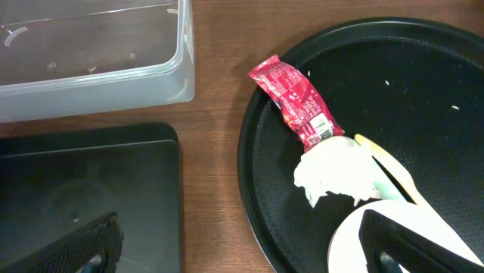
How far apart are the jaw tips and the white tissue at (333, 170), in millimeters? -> 178 millimeters
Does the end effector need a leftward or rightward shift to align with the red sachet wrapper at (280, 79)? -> right
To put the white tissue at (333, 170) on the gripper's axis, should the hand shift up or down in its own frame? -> down
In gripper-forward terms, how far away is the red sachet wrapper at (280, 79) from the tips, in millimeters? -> 206 millimeters
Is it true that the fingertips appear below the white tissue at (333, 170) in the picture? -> yes
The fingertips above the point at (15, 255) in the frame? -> yes
